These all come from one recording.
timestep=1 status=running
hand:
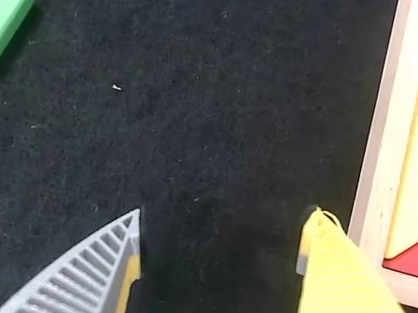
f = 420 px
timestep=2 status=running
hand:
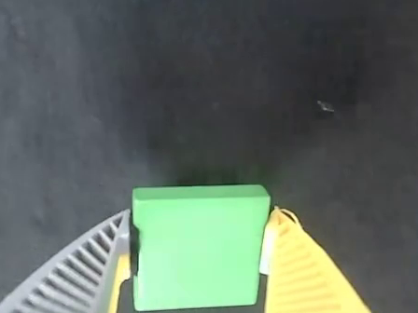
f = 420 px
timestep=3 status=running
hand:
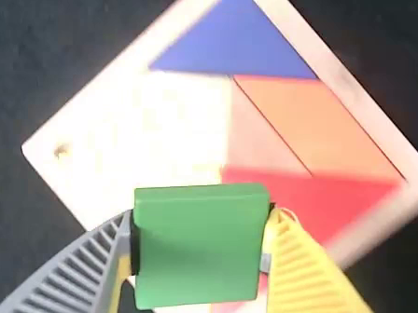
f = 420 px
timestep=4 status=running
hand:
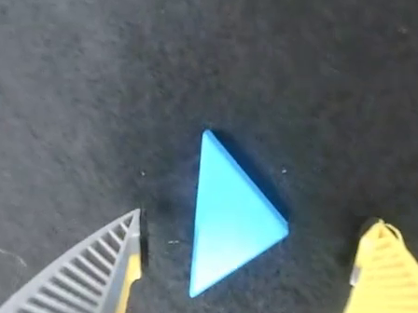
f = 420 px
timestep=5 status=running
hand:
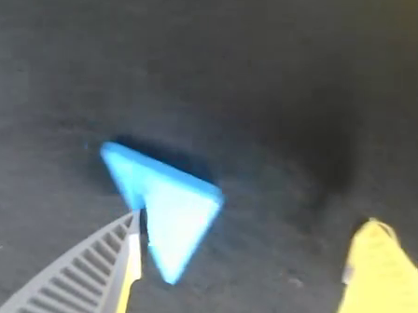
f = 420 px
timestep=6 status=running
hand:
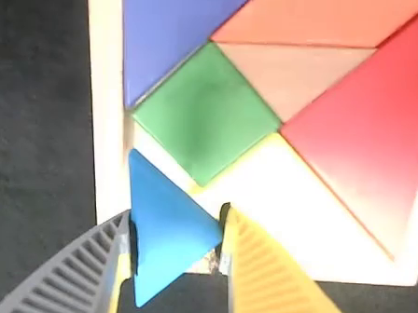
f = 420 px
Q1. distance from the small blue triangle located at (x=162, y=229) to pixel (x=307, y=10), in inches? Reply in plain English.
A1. Roughly 2.9 inches in a straight line.

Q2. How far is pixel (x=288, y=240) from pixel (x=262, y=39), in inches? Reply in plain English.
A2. Around 2.9 inches, point to point.

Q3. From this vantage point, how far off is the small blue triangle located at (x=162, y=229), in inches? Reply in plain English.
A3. The small blue triangle located at (x=162, y=229) sits about 4.5 inches away.

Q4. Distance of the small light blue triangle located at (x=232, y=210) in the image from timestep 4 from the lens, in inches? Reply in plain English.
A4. It's about 4.4 inches away.

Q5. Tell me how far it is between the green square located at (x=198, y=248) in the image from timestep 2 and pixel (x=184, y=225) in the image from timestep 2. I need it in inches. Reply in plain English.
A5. They're about 0.4 inches apart.

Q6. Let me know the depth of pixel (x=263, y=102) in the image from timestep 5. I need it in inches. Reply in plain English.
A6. I'd estimate 4.4 inches.

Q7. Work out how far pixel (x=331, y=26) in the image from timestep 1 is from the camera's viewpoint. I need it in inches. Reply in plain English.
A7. It's roughly 6.5 inches from the lens.

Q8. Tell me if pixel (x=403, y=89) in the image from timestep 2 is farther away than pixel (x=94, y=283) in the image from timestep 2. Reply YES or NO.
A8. YES.

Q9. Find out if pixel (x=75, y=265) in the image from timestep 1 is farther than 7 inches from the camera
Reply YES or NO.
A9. NO.

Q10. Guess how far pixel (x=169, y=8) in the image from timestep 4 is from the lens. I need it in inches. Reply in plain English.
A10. I'd estimate 4.2 inches.

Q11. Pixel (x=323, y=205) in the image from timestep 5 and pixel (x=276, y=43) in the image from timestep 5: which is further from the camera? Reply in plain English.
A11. Pixel (x=323, y=205) in the image from timestep 5, by depth.

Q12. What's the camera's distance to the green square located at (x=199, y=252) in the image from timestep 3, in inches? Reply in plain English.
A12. Estimated at 4.8 inches.

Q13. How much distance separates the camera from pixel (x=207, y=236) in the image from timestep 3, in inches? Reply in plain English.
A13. 4.7 inches or so.

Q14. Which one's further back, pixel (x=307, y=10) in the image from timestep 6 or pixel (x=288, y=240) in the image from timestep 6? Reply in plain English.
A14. I'd go with pixel (x=288, y=240) in the image from timestep 6.

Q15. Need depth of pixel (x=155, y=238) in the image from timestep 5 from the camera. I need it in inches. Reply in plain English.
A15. Estimated at 4.9 inches.

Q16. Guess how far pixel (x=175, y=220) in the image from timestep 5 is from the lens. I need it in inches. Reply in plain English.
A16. 4.8 inches or so.

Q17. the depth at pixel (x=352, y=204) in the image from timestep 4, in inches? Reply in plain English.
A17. 4.4 inches.

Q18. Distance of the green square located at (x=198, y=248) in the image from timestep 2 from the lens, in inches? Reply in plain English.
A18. It's about 4.7 inches away.

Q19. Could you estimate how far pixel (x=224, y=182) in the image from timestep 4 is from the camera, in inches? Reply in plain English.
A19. 4.3 inches from the camera.

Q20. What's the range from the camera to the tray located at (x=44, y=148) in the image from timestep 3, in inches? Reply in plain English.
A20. Close to 6.7 inches.

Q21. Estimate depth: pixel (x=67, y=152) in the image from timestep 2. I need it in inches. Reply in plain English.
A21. 5.0 inches.

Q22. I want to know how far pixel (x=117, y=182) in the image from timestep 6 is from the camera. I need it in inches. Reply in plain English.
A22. Its depth is about 5.8 inches.

